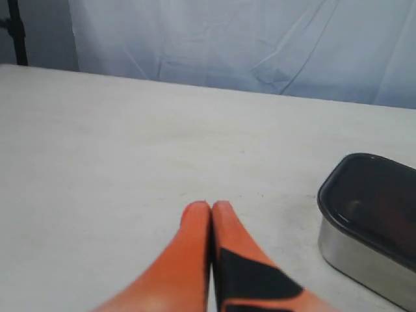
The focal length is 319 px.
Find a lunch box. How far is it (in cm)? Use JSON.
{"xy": [354, 257], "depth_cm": 29.5}
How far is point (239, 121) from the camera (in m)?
0.579
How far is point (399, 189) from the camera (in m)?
0.339
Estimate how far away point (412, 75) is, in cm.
73.1
